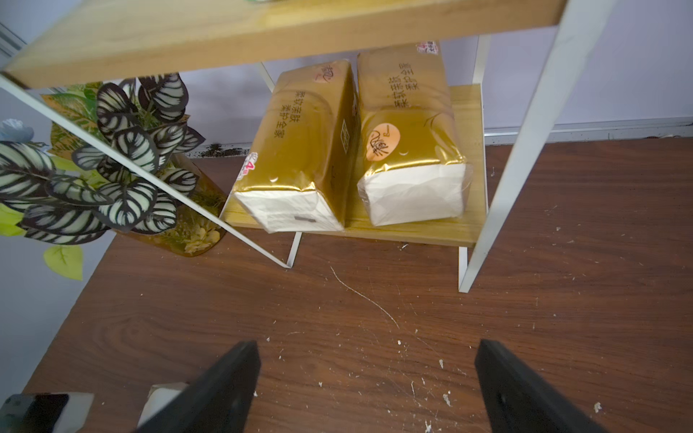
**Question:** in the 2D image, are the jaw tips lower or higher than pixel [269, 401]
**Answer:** higher

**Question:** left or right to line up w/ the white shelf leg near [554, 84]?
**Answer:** right

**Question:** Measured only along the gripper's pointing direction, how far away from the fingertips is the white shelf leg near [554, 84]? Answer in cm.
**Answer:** 4.0

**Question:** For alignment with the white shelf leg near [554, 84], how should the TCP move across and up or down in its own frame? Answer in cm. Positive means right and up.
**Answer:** 7.2, 8.9

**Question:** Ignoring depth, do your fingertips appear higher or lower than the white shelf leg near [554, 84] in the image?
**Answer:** lower

